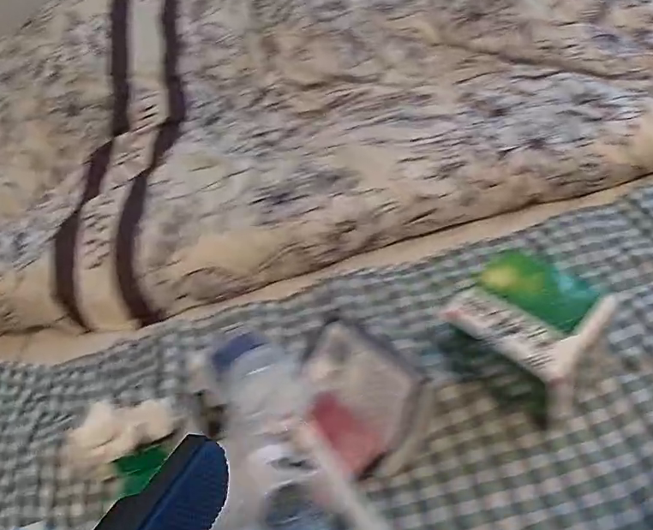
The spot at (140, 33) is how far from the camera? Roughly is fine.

792 millimetres

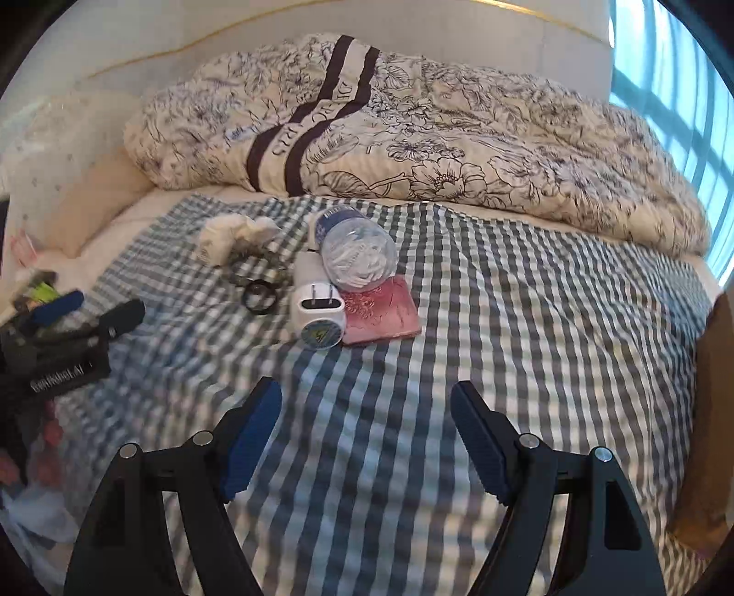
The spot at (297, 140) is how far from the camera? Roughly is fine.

444 millimetres

